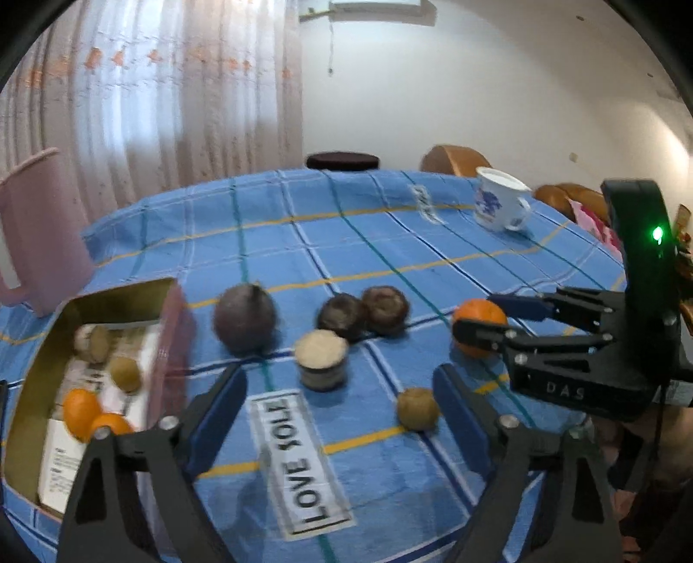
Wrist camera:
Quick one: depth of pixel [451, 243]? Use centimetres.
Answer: 34.8cm
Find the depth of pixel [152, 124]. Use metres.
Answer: 0.756m
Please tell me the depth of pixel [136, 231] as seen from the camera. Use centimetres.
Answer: 31.9cm
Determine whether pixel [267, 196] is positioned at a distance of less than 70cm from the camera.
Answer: yes
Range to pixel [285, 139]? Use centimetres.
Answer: 197.0cm
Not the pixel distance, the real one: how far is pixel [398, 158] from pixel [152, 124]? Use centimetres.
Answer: 210.8cm
